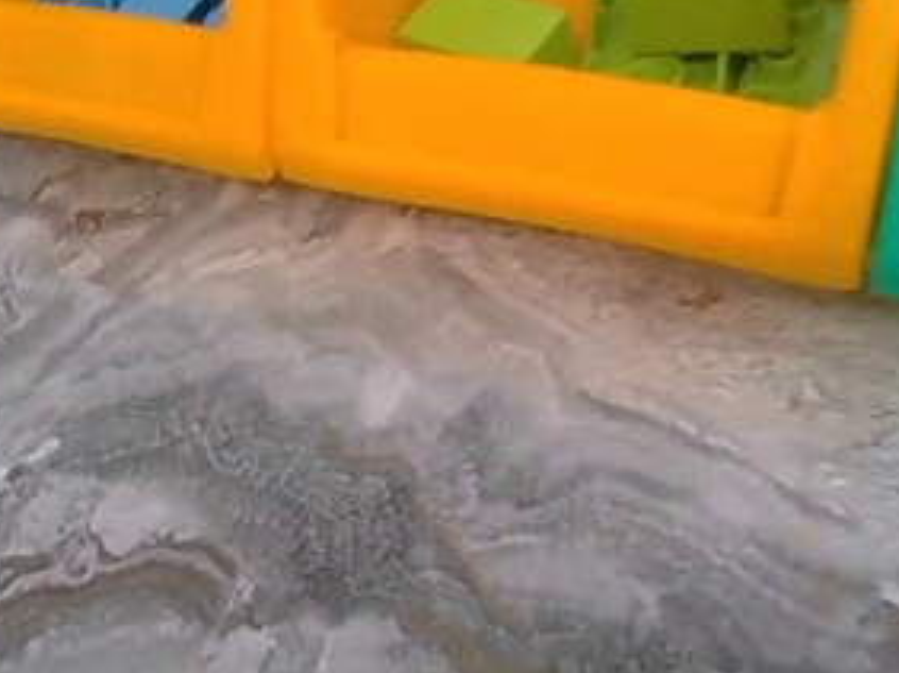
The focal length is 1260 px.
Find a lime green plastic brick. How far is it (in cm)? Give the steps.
Pixel: (460, 20)
Endpoints: (415, 12), (570, 29)
Apparent size = √((570 − 415)² + (29 − 12)²) = 156 px
True size ≈ 3.4 cm
Distance = focal length × true size ÷ apparent size = 1260 × 3.4 ÷ 156 = 27.5 cm
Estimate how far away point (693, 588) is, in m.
0.21
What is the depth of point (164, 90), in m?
0.26
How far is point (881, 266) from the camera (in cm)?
20.7
